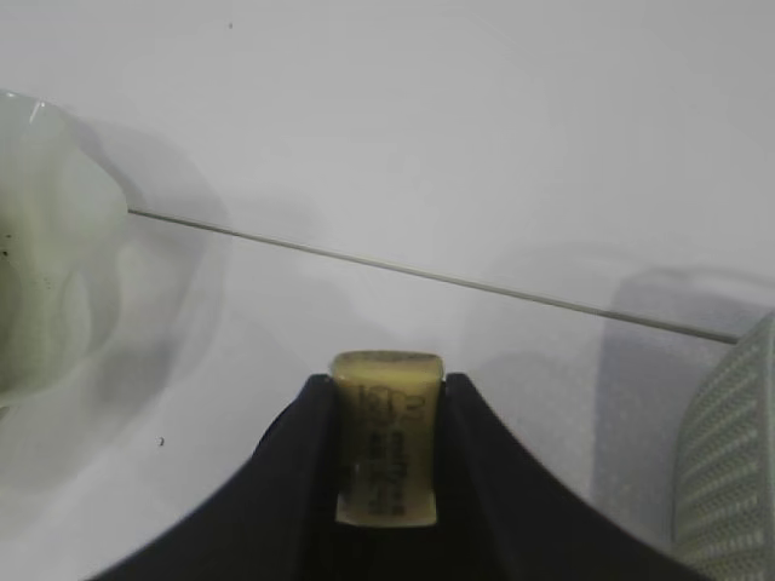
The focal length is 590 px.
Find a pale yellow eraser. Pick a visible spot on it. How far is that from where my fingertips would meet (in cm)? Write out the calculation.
Where the fingertips would meet: at (384, 393), depth ≈ 12.1 cm
Pale yellow eraser: at (386, 442), depth ≈ 11.3 cm
Ahead = object depth − fingertip depth = 11.3 − 12.1 = -0.8 cm
Right of the fingertips ≈ 0.1 cm
Down from the fingertips ≈ 0.8 cm
Straight-line distance = √(ahead² + right² + down²) = √((-0.8)² + 0.1² + 0.8²) = 1.1 cm
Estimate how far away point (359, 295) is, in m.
0.315
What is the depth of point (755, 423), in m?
0.203
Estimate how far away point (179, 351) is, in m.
0.292
